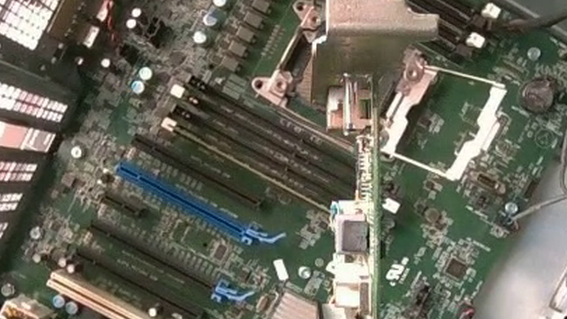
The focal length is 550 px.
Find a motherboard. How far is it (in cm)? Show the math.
Pixel: (178, 239)
Edge pixels: (91, 73), (493, 265)
Span in the image = √((493 − 91)² + (265 − 73)²) = 445 px
Actual span ≈ 28.6 cm
Distance = focal length × actual span / span in the image = 550 × 28.6 / 445 = 35.3 cm
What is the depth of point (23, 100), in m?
0.286
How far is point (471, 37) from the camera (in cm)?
33.8
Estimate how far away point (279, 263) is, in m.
0.357
